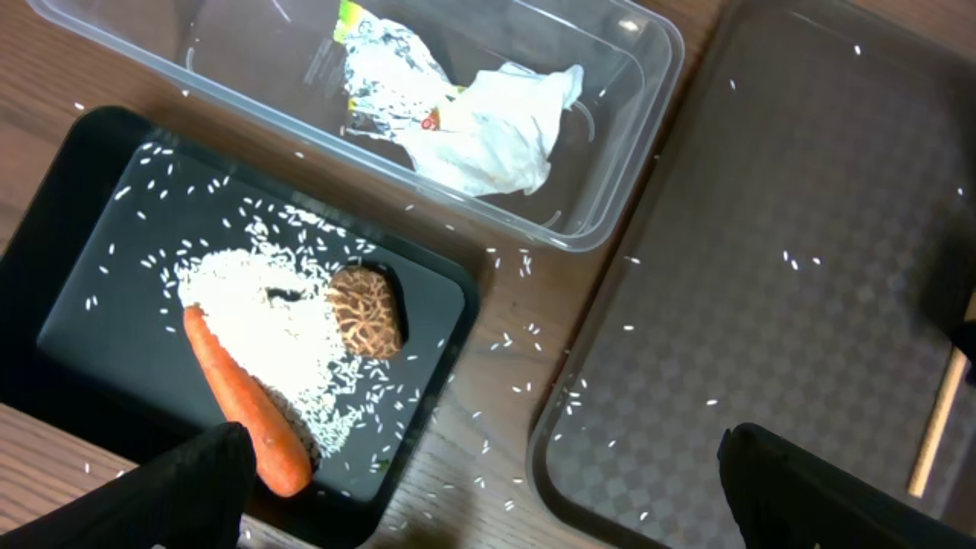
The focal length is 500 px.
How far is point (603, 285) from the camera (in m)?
0.341
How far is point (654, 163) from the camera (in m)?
0.346
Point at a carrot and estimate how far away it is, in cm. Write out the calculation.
Location: (249, 409)
Opposite edges: (192, 307), (298, 490)
Size in pixels = √((298 - 192)² + (490 - 307)²) = 211 px
Real size ≈ 14.0 cm
Distance = focal length · real size / size in pixels = 500 · 14.0 / 211 = 33.2 cm
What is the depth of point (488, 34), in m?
0.345
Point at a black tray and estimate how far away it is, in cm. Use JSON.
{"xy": [99, 372], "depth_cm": 32.9}
